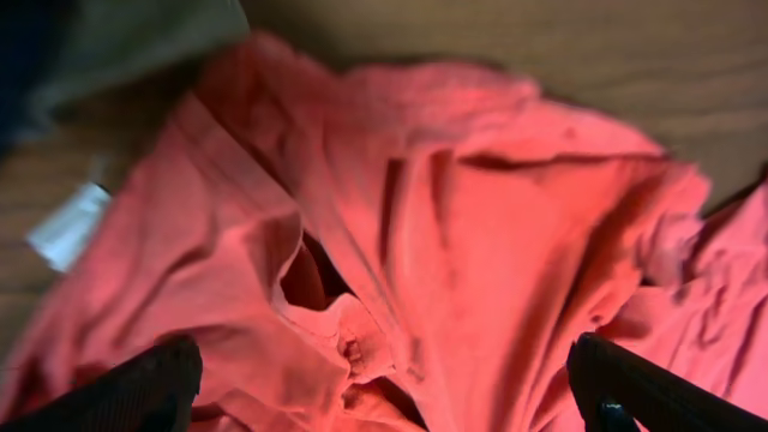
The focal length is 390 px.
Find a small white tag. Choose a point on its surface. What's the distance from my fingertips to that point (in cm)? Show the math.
Where the fingertips would meet: at (382, 354), depth ≈ 9.5 cm
Small white tag: at (69, 226), depth ≈ 15.7 cm
Forward = object depth - fingertip depth = 15.7 - 9.5 = 6.2 cm
Right of the fingertips ≈ -12.8 cm
Down from the fingertips ≈ -3.0 cm
Distance = √(forward² + right² + down²) = √(6.2² + (-12.8)² + (-3.0)²) = 14.5 cm
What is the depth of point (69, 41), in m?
0.129
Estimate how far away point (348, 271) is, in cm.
18.2
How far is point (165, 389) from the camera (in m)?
0.080
